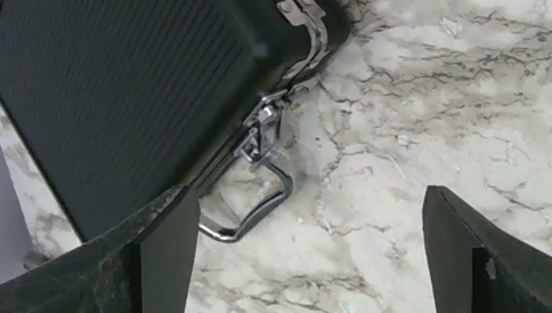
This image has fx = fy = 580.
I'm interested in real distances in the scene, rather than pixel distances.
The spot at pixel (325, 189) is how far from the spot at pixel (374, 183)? 4.0 cm
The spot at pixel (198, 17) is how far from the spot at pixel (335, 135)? 10.6 cm
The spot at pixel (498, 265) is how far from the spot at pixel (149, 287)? 6.2 cm
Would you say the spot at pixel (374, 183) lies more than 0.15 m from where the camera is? Yep
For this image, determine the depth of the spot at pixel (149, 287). 11.0 cm
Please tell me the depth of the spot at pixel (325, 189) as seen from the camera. 35.8 cm
